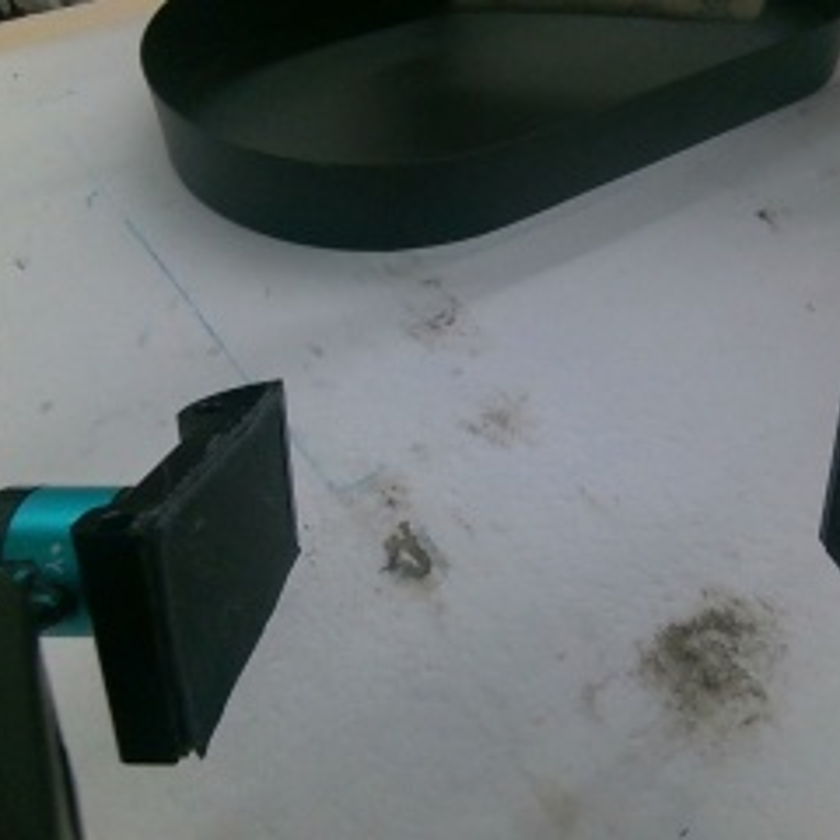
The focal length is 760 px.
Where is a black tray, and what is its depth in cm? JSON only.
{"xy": [383, 127], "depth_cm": 27.5}
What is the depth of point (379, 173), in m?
0.21
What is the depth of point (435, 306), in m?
0.22
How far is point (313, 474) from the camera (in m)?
0.18
